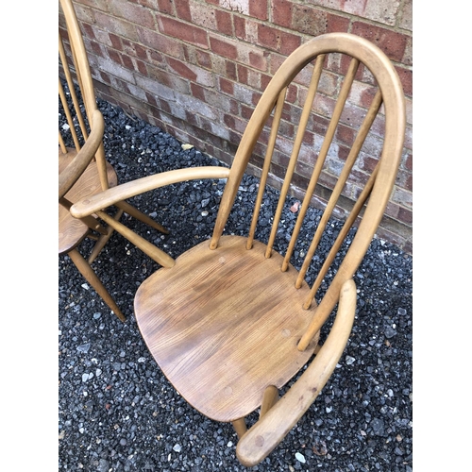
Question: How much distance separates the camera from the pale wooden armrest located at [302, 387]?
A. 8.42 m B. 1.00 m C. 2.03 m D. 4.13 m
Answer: B.

